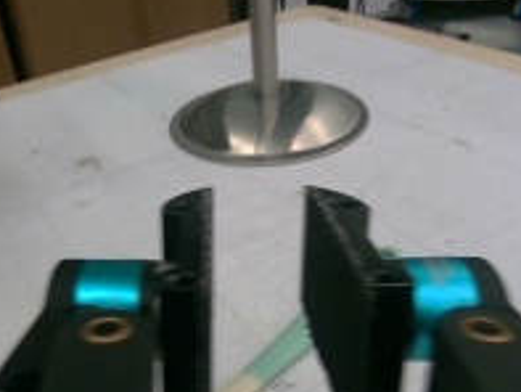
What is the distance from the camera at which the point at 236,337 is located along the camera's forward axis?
0.822 feet

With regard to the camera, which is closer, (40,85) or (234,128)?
(234,128)

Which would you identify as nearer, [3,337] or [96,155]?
[3,337]

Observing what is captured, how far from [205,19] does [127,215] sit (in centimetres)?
183.0

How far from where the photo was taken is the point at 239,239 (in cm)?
31.3

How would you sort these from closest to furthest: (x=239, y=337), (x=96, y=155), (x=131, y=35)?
(x=239, y=337) → (x=96, y=155) → (x=131, y=35)

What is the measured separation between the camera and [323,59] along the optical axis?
0.55 metres

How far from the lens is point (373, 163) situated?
1.241 ft

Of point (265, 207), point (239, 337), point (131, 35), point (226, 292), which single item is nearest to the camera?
point (239, 337)

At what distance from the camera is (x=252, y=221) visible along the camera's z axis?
12.91 inches

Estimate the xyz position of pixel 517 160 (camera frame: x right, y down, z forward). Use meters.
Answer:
(0.156, -0.022, 0.372)

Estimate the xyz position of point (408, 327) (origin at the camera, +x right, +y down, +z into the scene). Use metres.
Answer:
(0.019, 0.017, 0.075)

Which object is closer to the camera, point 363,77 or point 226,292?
point 226,292

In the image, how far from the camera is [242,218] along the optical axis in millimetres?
330

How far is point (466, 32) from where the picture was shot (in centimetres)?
268.7

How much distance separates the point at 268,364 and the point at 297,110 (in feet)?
0.77

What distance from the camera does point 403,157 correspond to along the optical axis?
15.07 inches

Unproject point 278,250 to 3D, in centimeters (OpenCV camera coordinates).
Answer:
(0.9, 2.9, 30.4)

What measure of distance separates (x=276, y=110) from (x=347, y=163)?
0.251 ft

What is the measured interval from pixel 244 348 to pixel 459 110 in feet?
0.91

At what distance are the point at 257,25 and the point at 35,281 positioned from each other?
22.8 cm

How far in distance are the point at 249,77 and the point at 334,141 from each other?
6.05 inches

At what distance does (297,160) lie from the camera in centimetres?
38.5
